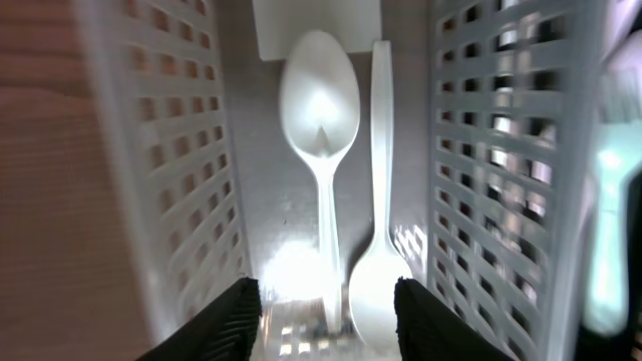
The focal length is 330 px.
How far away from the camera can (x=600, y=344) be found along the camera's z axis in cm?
21.0

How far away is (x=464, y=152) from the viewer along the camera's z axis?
14.4cm

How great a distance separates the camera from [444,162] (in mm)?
163

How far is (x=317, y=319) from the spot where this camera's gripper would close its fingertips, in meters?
0.116

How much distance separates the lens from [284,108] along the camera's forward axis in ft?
0.532

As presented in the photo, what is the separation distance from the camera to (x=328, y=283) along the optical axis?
0.193 meters

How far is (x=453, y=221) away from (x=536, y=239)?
53 mm

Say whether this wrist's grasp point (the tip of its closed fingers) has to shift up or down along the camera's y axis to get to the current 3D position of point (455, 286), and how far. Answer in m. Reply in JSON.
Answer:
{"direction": "down", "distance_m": 0.019}

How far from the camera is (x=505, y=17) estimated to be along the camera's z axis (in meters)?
0.113

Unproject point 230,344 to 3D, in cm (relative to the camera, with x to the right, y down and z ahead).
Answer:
(-2.1, 3.6, 7.2)

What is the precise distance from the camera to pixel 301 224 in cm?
18.3

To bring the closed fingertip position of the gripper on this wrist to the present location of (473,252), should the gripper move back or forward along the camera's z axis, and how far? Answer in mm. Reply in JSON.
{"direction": "forward", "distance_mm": 48}

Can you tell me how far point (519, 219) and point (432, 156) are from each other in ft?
0.224

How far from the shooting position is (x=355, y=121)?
0.536 ft

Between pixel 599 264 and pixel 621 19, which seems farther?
pixel 599 264

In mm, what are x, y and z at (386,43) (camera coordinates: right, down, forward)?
(31, -68, 161)

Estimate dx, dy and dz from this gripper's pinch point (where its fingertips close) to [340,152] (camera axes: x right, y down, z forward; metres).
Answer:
(0.009, -0.048, 0.071)

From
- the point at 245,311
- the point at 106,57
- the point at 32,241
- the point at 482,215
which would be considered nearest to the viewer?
the point at 245,311

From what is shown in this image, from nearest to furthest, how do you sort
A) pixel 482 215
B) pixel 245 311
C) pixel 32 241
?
pixel 245 311 → pixel 482 215 → pixel 32 241

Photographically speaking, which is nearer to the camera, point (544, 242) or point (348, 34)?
point (544, 242)

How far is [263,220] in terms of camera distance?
18.1 centimetres

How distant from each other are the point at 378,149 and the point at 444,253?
0.065 meters

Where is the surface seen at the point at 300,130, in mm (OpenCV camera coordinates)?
(-12, -25, 163)

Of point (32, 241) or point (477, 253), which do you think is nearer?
point (477, 253)

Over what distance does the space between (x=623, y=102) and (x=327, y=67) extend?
0.150 meters

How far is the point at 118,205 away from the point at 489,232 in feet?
0.598

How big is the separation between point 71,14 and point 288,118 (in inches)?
4.36
